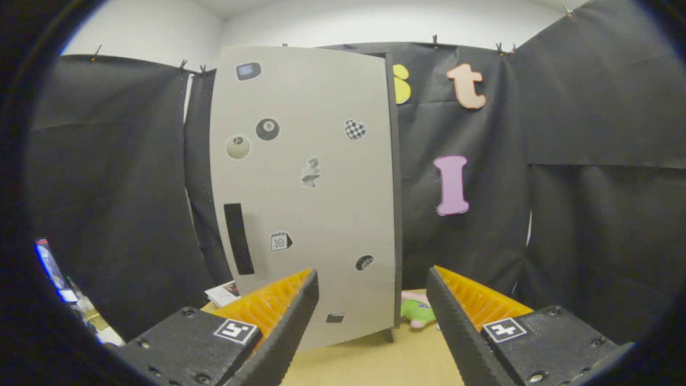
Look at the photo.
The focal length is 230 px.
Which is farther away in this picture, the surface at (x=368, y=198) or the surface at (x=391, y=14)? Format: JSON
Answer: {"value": "surface at (x=391, y=14)"}
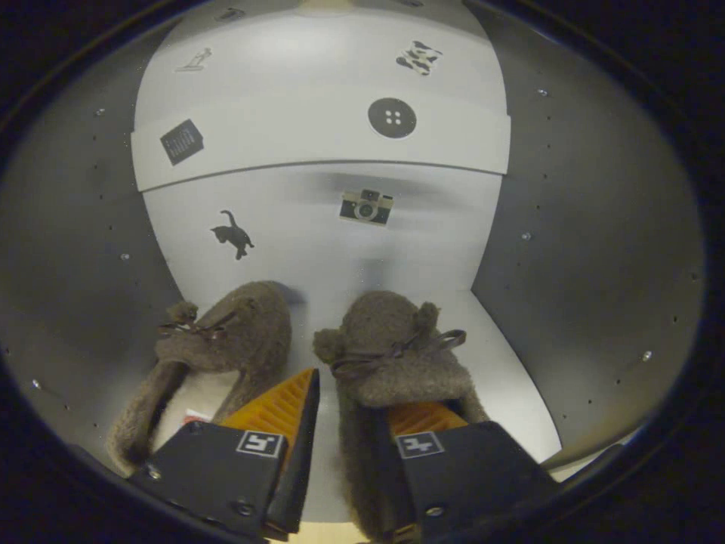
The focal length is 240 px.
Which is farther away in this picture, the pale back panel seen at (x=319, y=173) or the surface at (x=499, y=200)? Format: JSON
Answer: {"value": "surface at (x=499, y=200)"}
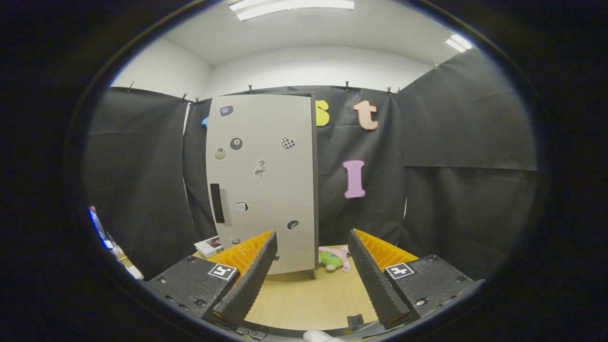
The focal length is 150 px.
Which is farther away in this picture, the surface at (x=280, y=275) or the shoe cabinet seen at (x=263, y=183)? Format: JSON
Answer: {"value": "surface at (x=280, y=275)"}
